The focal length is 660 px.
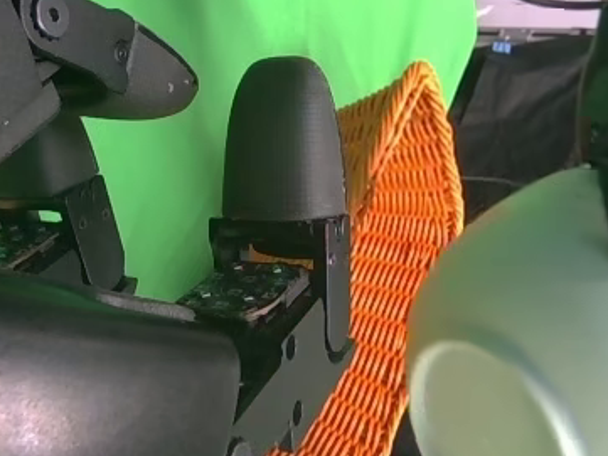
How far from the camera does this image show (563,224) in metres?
0.273

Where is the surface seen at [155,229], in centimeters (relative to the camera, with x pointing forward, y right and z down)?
(34.1, -7.8, 0.1)

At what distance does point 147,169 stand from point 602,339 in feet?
0.705

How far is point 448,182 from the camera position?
0.518 metres

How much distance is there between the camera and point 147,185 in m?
0.329

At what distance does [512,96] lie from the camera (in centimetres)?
120.6

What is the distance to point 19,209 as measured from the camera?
0.523 feet

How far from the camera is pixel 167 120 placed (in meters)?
0.337

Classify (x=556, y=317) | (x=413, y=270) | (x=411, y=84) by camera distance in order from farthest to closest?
(x=413, y=270), (x=411, y=84), (x=556, y=317)

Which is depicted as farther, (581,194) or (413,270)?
(413,270)

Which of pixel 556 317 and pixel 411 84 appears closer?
pixel 556 317

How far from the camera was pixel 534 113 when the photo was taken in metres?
1.170

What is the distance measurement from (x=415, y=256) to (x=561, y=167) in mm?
661

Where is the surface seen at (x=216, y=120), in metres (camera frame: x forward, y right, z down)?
(0.375, -0.051, -0.063)

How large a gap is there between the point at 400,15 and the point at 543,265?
382 mm

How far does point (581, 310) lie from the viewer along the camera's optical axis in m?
0.252

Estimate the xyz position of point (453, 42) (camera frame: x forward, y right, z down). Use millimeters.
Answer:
(738, 166, -207)

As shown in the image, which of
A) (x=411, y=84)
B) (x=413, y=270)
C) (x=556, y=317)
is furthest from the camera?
(x=413, y=270)

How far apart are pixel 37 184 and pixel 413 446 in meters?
0.868

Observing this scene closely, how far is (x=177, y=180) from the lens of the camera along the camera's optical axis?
0.352 meters

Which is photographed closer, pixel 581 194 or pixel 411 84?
pixel 581 194

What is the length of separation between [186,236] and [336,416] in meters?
0.194

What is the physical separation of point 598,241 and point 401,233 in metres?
0.287
